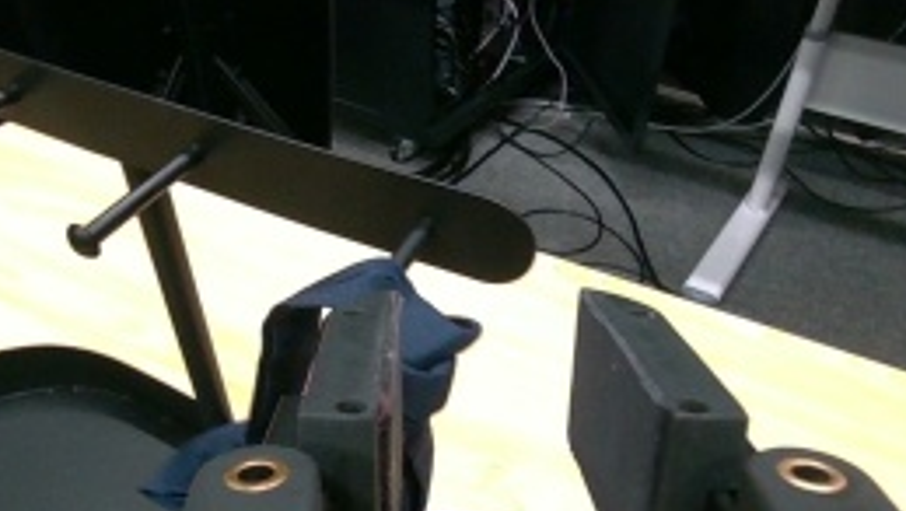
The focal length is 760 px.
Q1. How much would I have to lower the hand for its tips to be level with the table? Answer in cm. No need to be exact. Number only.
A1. 20

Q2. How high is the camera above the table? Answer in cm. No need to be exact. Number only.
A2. 28

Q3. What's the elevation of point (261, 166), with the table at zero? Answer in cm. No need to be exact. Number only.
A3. 18

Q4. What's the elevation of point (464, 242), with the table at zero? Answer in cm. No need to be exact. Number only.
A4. 18

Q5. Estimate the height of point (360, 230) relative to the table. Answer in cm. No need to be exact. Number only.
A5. 17

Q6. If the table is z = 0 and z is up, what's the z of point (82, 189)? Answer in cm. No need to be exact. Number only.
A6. 0

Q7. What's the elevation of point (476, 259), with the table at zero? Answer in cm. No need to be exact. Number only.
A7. 17

